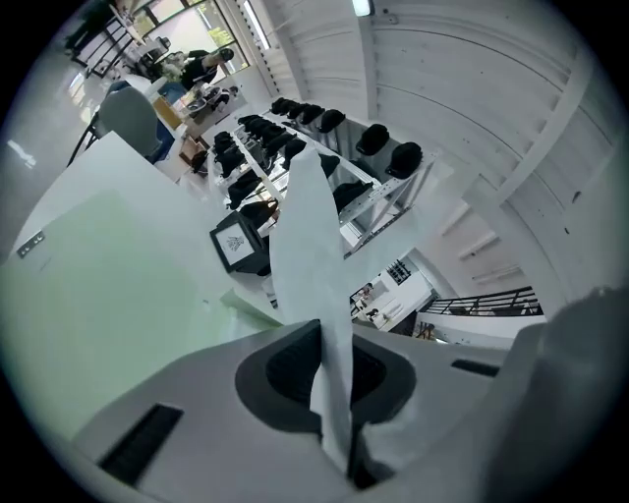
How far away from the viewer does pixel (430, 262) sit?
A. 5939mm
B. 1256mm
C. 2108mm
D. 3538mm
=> A. 5939mm
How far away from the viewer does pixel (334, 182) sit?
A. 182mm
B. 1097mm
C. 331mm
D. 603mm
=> B. 1097mm
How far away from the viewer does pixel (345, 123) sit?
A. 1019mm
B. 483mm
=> A. 1019mm
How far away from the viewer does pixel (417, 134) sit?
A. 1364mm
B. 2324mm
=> A. 1364mm
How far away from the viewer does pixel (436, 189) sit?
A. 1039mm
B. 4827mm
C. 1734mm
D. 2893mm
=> A. 1039mm
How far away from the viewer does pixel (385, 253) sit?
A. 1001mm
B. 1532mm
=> A. 1001mm
